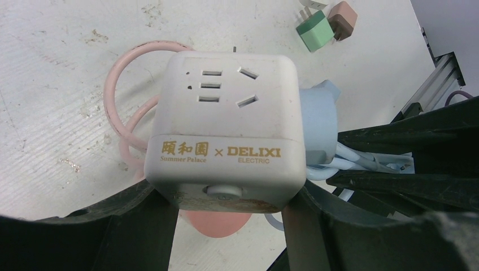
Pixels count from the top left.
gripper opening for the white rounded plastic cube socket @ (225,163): 5 centimetres.
